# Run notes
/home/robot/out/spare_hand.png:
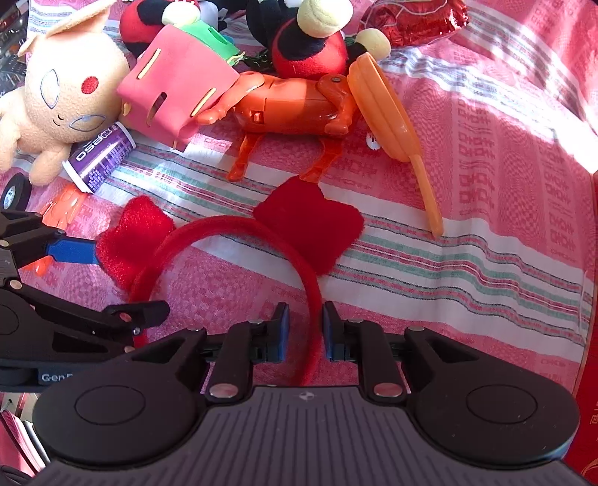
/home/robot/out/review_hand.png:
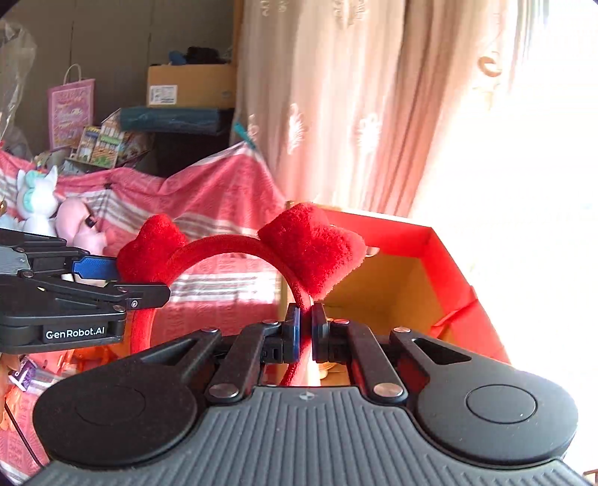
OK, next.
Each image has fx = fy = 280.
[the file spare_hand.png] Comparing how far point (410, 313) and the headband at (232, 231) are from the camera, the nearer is point (410, 313).
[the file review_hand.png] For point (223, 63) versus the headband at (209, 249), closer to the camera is the headband at (209, 249).
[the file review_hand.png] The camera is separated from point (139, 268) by 178 mm.
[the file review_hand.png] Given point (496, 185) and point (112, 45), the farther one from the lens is point (112, 45).
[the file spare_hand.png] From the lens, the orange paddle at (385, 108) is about 151 mm away.
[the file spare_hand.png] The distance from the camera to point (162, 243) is 176 mm.
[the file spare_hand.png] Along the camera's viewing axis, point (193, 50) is 136 mm out.
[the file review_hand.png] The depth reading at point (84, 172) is 632 mm.
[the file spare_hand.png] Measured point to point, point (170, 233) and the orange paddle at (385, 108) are 163 mm apart.
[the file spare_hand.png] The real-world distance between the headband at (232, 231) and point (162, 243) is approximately 51 mm.
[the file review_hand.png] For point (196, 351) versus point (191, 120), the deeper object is point (191, 120).
